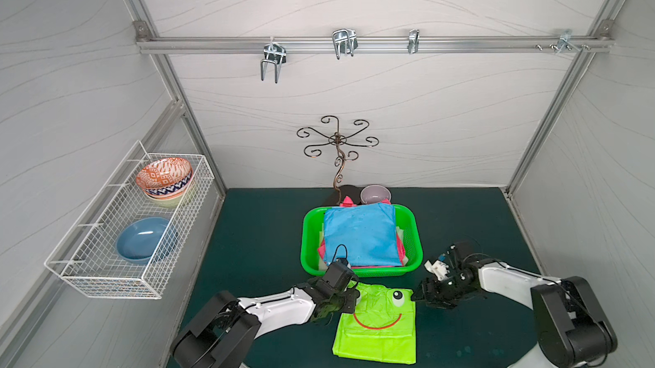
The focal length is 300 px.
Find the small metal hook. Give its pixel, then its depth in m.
(413, 45), 0.793 m
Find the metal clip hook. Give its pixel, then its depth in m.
(345, 41), 0.774 m
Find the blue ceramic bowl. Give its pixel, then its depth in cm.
(137, 241), 66.8 cm
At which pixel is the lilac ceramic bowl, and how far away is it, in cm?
(369, 194), 115.3 cm
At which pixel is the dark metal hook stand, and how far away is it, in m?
(338, 140), 0.933 m
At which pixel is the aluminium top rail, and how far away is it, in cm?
(144, 43), 77.7 cm
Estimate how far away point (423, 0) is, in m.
0.763
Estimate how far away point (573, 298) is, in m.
0.522
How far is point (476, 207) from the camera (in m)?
1.209
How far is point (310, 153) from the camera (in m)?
0.870
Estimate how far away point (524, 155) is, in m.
1.134
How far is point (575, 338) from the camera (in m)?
0.466
